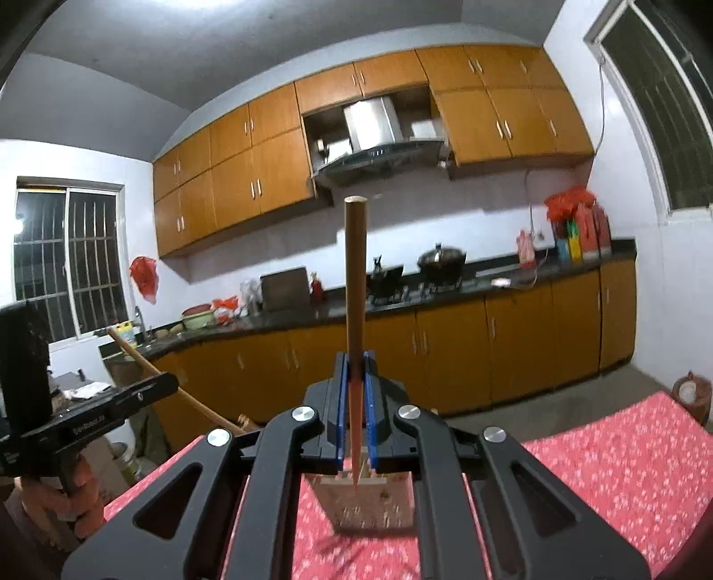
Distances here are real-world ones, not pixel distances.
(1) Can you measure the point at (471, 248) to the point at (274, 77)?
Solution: 2.05 meters
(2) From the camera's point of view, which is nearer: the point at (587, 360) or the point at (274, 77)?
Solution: the point at (587, 360)
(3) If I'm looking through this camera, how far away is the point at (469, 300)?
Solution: 1.35 meters
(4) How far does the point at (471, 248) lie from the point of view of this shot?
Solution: 1.84 meters
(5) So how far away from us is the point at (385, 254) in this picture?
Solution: 1.98 meters
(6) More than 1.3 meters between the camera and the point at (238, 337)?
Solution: yes
